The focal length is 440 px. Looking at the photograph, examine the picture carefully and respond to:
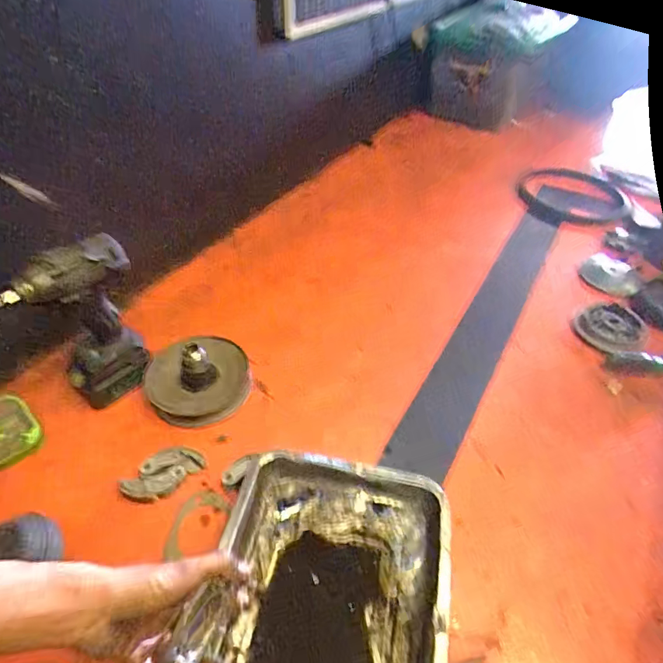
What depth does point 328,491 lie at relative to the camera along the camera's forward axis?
0.589 m

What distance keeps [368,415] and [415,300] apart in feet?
1.021

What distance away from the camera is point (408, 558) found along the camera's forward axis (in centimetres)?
53.5

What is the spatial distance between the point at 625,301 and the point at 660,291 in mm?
86

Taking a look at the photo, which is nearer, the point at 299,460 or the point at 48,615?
the point at 48,615

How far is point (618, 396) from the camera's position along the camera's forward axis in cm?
72.8

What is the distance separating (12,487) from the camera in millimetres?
651

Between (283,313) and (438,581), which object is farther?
(283,313)

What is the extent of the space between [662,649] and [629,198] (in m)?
1.114

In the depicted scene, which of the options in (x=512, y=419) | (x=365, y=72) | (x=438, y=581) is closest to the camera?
(x=438, y=581)

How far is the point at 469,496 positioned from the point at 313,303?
51.1 cm

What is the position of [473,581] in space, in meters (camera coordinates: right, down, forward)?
(0.170, 0.300, 0.533)

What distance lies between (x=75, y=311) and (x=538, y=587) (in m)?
0.680

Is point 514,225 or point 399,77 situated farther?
point 399,77

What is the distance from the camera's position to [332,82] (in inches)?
62.98

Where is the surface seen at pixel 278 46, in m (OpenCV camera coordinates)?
(-0.138, -0.736, 1.149)

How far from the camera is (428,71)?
82.05 inches

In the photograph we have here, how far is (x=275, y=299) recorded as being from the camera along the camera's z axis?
0.960 m

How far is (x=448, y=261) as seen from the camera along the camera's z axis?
1.162 metres

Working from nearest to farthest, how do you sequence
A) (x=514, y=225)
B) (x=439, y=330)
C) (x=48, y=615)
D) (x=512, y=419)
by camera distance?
(x=48, y=615), (x=512, y=419), (x=439, y=330), (x=514, y=225)

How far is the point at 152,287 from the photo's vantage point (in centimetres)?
93.8

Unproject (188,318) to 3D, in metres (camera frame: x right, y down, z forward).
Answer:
(-0.307, -0.027, 0.954)

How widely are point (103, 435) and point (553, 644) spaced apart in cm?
65.1
